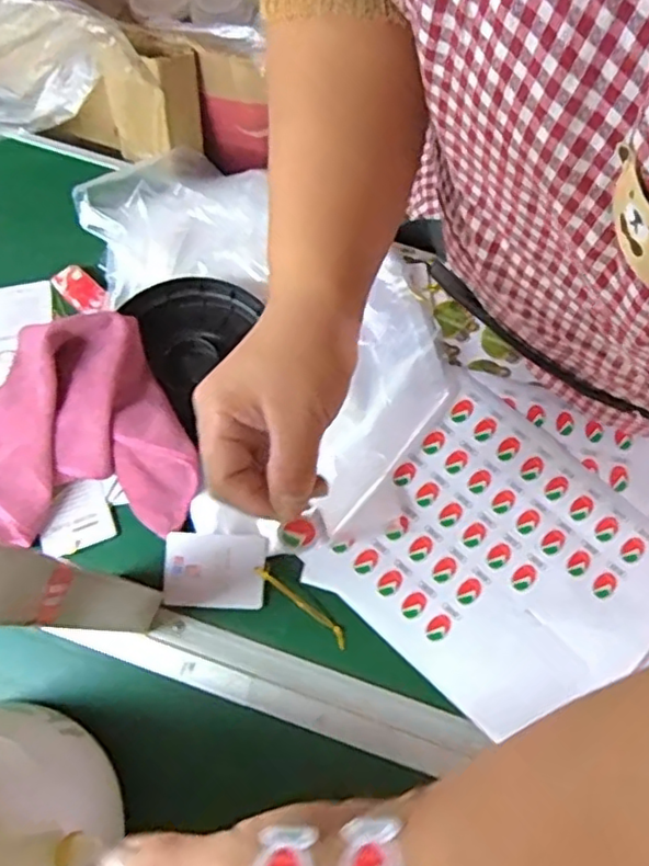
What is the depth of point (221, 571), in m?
0.472
